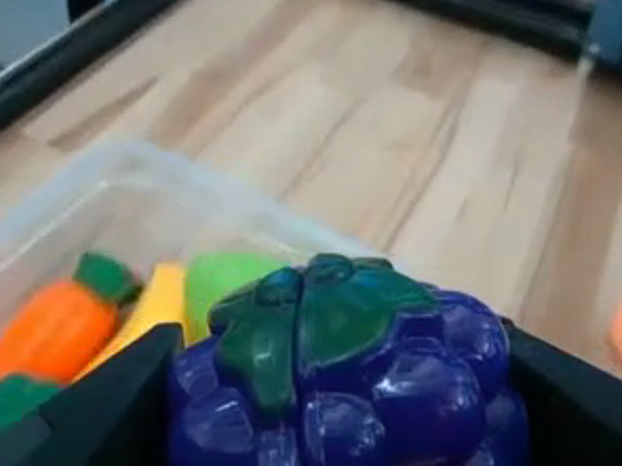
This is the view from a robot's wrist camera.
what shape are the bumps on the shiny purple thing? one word Round
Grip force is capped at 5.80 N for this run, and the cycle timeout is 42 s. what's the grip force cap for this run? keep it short 5.80 N
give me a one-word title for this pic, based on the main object Grapes
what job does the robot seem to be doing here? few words Handling toy produce near a bin
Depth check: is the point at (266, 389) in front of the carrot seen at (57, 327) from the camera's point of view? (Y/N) Y.
